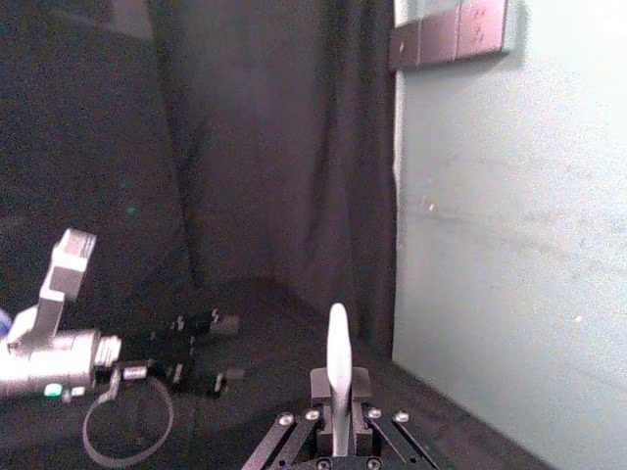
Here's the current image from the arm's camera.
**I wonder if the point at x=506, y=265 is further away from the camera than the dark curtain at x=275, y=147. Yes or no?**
no

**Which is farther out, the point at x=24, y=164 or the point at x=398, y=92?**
the point at x=398, y=92

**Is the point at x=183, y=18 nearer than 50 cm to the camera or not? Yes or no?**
no

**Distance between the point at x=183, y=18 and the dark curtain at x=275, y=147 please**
approx. 30.9 cm

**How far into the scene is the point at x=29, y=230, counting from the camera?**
approx. 74.0 cm

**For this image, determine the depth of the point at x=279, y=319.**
approx. 74.5 cm

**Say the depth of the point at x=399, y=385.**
approx. 54.0 cm

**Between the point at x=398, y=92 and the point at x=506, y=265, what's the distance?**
approx. 44.9 cm

